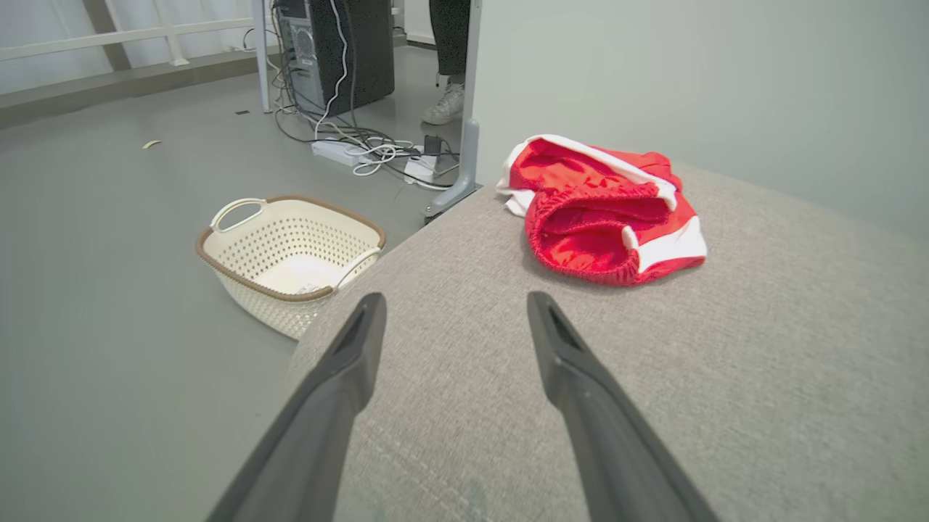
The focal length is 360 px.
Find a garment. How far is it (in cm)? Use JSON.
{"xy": [614, 234], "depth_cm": 24.8}
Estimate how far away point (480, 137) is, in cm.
90.3
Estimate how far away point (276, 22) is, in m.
1.241
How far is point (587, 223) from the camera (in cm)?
25.7
